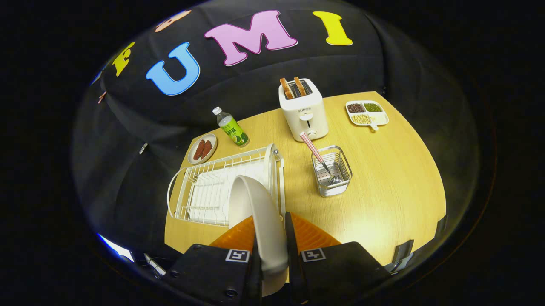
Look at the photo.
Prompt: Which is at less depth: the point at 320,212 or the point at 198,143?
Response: Going with the point at 320,212.

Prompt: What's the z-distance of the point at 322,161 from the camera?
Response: It's roughly 0.311 meters from the lens.

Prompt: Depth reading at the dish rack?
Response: It's roughly 0.530 meters from the lens.

